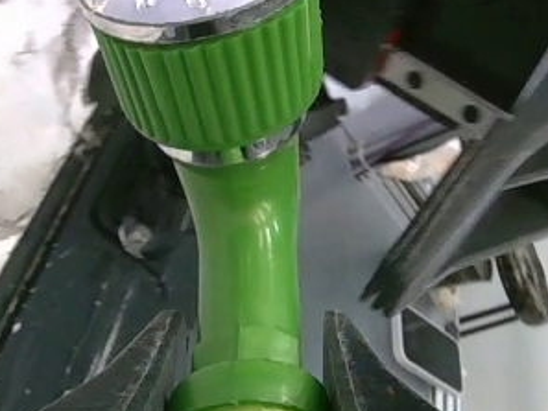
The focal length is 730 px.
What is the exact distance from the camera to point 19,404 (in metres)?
0.390

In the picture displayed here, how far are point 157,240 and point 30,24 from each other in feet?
0.560

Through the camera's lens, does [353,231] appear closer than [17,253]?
No

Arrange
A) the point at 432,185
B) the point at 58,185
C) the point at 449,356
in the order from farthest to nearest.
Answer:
the point at 432,185 → the point at 449,356 → the point at 58,185

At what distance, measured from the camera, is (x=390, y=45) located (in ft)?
0.716

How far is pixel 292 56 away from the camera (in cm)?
12.0

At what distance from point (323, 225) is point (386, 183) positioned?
219 millimetres

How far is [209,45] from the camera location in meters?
0.111

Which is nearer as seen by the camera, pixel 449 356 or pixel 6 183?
pixel 6 183

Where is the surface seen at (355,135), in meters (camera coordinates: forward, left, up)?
(0.893, -0.100, 0.085)

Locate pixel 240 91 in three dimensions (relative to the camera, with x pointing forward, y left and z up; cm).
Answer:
(11.8, 0.5, 1.8)

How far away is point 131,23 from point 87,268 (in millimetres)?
375

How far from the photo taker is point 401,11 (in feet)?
0.683

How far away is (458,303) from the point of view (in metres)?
0.965

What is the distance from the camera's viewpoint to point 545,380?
95.52 inches

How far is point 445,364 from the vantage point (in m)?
0.874

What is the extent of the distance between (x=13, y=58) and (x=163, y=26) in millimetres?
403

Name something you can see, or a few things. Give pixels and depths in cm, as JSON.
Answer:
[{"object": "green faucet", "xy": [242, 246], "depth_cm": 13.0}]
